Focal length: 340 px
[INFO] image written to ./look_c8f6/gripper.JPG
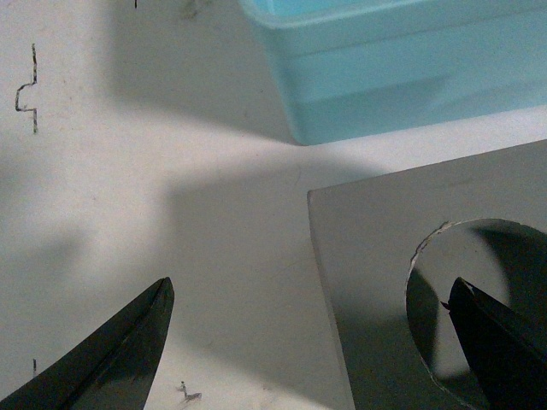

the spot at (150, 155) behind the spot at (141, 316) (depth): 5.1 in
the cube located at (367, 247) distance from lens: 3.9 in
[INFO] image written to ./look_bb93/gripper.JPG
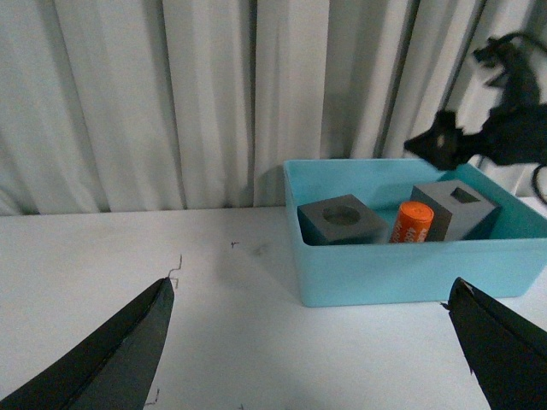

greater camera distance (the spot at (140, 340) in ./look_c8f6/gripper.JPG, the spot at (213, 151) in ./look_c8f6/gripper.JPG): the spot at (213, 151) in ./look_c8f6/gripper.JPG
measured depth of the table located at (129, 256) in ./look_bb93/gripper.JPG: 20.3 in
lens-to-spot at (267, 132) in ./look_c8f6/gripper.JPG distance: 8.0 in
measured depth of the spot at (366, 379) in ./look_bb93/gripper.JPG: 13.9 in
